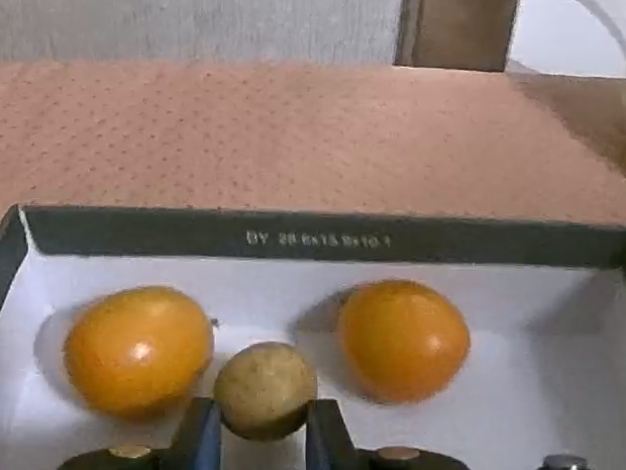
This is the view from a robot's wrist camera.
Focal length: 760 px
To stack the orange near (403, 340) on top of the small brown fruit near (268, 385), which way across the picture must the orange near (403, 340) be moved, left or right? Left
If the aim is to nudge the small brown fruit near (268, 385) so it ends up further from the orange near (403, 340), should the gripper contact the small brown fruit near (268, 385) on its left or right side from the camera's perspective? Right
